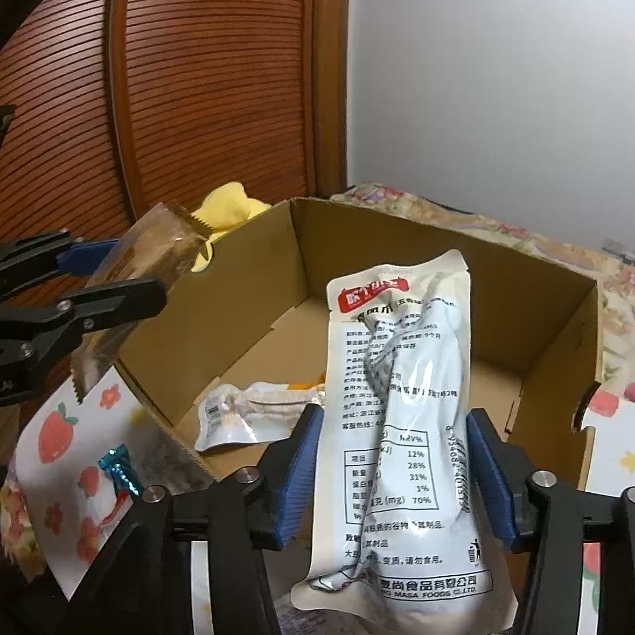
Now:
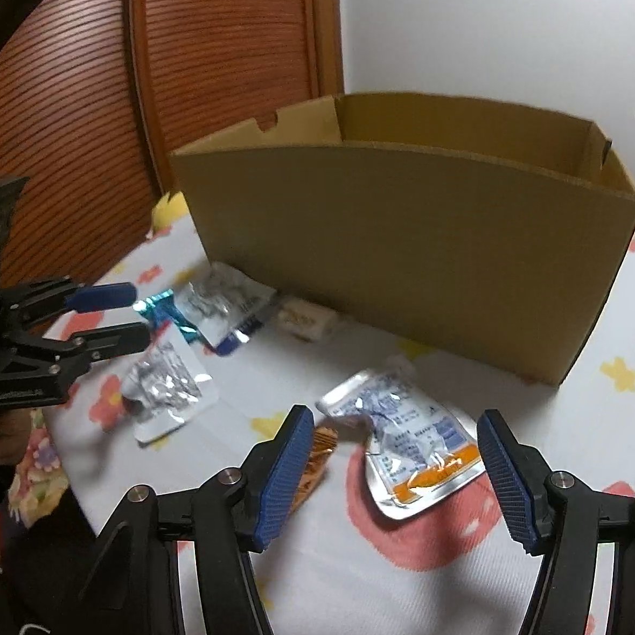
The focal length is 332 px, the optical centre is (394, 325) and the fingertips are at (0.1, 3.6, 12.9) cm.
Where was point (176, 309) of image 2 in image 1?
[133, 471]
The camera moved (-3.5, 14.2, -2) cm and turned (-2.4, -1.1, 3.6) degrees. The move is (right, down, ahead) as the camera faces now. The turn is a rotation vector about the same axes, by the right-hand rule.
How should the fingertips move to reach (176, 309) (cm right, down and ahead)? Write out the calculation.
Match in image 1: (133, 471)
Lens distortion: too large to triangulate
Depth by eye ≈ 22.7 cm
Right of the camera ≈ -17.6 cm
Down from the camera ≈ -1.3 cm
Offset = (right, down, depth) - fingertips = (-17.6, -1.3, 22.7) - (0.1, 3.6, 12.9) = (-17.7, -4.9, 9.8) cm
Would closing now pinch that exact spot? no
